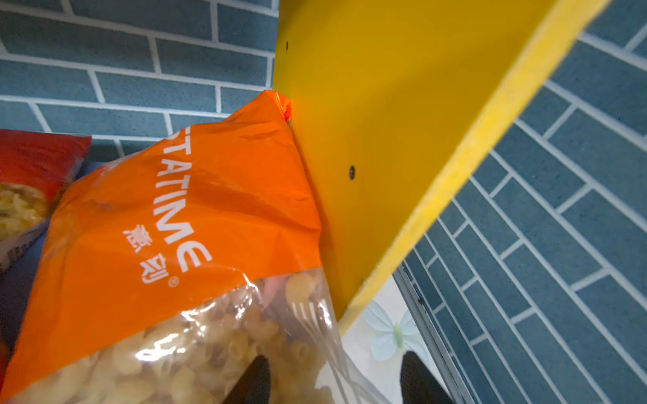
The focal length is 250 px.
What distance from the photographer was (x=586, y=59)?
24.9 centimetres

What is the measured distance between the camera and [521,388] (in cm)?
31.1

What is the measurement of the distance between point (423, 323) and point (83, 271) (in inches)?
16.16

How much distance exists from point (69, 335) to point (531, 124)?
0.412 m

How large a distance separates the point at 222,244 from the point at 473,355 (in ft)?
1.411

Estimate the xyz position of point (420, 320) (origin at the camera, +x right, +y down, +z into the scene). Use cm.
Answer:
(15.3, 17.6, 38.7)

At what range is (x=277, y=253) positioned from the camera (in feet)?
0.382

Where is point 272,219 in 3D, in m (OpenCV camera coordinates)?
(-0.025, 0.008, 0.125)

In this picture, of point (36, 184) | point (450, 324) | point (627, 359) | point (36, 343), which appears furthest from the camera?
point (450, 324)

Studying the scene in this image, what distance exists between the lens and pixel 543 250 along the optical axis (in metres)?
0.284

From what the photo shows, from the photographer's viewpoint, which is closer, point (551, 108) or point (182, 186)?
point (182, 186)

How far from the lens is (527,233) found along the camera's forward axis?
0.982 feet

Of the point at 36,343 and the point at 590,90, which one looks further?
the point at 590,90

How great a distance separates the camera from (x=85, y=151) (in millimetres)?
230

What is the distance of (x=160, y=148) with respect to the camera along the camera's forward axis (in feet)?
0.516

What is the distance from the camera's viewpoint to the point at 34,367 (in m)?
0.092

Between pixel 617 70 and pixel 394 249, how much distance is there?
308mm

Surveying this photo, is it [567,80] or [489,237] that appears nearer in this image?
[567,80]

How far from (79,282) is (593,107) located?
0.405 metres

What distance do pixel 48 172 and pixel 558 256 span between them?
47.0 centimetres

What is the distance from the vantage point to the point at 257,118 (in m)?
0.174

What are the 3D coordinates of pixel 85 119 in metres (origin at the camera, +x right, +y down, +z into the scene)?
(-0.288, -0.093, 0.326)

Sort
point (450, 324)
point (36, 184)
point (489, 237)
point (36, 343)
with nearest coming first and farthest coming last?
point (36, 343)
point (36, 184)
point (489, 237)
point (450, 324)
